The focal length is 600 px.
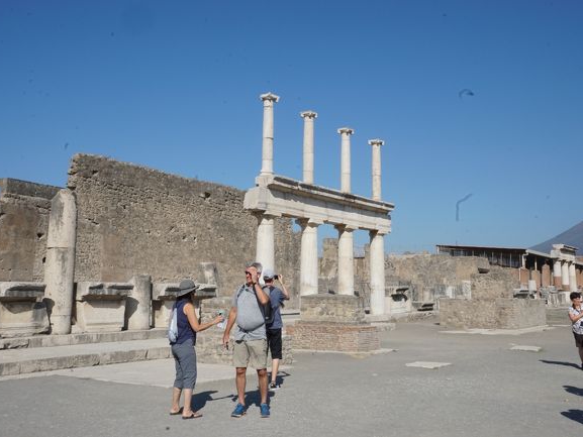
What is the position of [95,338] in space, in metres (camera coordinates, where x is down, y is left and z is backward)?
(2.32, 3.78, -11.57)

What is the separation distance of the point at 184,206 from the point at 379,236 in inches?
305

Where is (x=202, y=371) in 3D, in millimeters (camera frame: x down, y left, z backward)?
(2216, 1282, -8626)

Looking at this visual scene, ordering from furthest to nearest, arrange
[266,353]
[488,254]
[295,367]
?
[488,254]
[295,367]
[266,353]

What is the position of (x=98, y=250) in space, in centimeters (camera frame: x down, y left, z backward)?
(105, 629, -1952)

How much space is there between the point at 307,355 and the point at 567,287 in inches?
1566

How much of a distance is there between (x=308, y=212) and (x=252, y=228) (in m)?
7.93

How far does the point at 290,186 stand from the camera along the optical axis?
720 inches

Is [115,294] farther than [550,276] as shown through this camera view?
No

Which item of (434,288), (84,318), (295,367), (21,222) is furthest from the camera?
(434,288)

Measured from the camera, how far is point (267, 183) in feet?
57.7

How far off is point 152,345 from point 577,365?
745 cm

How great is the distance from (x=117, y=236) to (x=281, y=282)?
13.4 m

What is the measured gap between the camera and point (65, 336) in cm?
1104

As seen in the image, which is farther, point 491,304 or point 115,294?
point 491,304

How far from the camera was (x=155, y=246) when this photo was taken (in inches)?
858

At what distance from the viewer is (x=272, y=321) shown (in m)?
7.64

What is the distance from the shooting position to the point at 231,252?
84.0 ft

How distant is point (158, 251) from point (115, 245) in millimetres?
2102

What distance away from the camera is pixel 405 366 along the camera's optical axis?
9.59 m

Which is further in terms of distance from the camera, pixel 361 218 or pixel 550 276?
pixel 550 276

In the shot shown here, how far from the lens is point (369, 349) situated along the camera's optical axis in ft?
38.5

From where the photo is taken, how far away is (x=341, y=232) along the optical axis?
71.3 feet
